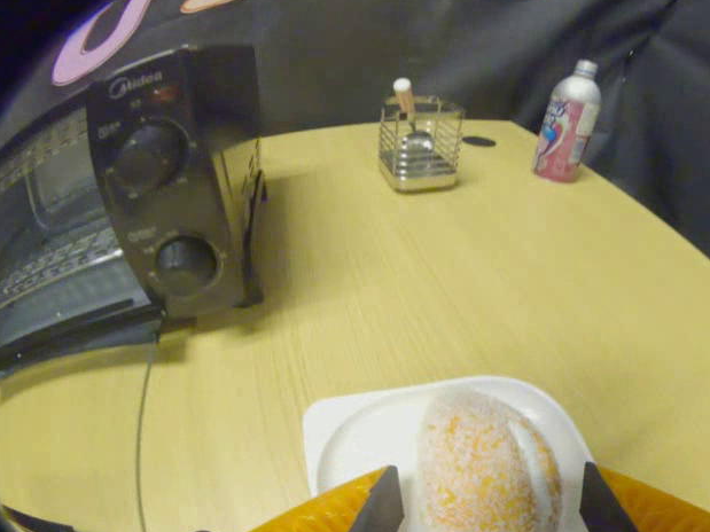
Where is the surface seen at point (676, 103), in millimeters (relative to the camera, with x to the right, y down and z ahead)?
(598, -449, 509)

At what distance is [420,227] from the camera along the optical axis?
1.057ft

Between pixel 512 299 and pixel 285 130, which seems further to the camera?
pixel 285 130

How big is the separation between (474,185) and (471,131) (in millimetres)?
247

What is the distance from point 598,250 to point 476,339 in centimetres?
17.6

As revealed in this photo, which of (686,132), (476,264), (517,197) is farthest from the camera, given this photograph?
(686,132)

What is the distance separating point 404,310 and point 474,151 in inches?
13.73

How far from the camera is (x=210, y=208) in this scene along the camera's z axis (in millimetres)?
197

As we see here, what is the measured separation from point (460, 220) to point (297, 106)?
0.44 metres

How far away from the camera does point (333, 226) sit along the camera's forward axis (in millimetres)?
333

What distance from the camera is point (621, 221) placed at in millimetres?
333

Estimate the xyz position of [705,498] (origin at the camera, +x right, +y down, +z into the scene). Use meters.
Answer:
(0.184, 0.149, 0.098)

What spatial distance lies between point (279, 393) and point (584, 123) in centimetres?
44.4

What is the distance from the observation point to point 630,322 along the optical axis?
0.22m

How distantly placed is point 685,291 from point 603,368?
0.16m

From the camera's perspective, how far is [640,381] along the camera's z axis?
6.92 inches

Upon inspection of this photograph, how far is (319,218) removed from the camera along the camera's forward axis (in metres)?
0.35

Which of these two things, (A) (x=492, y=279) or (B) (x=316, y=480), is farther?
(A) (x=492, y=279)

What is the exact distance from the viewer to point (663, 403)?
0.520 ft

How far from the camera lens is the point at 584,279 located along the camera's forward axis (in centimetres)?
25.9

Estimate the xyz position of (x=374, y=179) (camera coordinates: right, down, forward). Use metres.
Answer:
(0.016, -0.110, 0.412)

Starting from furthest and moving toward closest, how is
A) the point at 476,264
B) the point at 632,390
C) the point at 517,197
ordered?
the point at 517,197 > the point at 476,264 > the point at 632,390

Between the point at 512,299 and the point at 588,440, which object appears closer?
the point at 588,440
